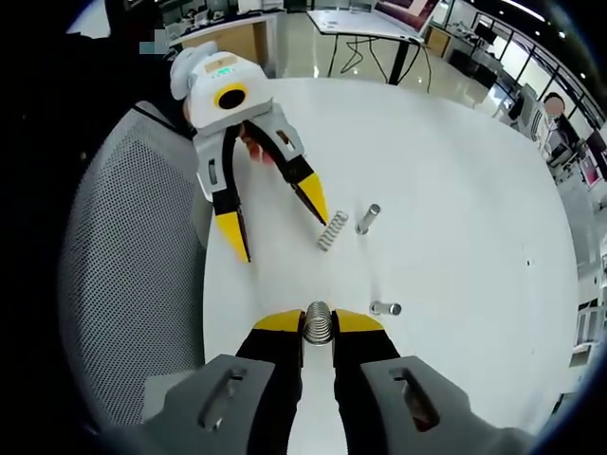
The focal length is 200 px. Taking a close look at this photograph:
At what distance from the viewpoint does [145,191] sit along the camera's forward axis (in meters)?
0.177

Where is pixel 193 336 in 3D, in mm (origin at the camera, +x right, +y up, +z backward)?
(-161, -154, -209)

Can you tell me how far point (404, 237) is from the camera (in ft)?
0.807

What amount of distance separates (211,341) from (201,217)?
176 mm

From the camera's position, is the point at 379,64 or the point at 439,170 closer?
the point at 439,170

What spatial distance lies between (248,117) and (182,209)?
159mm

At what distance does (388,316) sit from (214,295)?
0.690ft

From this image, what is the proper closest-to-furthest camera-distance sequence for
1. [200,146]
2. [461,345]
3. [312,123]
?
1. [200,146]
2. [461,345]
3. [312,123]

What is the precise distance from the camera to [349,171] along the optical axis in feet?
0.938

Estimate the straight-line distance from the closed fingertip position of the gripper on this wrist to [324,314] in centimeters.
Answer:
1.0

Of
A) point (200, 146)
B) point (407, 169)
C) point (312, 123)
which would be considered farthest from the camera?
point (312, 123)

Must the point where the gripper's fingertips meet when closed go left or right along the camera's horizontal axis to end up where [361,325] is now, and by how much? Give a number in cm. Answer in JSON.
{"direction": "right", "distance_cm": 2.0}

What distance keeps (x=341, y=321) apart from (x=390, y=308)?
0.093 meters

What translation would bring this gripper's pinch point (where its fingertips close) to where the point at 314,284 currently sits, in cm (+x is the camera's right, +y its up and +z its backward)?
(0.0, -0.7, -9.7)

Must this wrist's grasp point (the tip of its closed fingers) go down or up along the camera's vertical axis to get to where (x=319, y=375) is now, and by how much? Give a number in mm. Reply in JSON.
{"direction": "down", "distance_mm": 109}

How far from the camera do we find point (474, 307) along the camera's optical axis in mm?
202

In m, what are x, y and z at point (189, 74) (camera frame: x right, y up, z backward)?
(-0.099, 0.121, -0.105)

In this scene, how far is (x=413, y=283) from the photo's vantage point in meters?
0.221

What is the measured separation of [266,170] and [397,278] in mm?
235

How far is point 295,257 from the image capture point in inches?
9.25

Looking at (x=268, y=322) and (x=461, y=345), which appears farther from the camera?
(x=461, y=345)

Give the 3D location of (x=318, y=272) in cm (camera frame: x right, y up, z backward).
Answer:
(0.8, -5.6, -22.8)

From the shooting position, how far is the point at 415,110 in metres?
0.366

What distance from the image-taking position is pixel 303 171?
181 millimetres

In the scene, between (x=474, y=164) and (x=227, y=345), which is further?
(x=474, y=164)

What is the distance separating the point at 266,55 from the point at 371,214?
2.259 m

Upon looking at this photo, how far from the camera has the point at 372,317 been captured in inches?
8.17
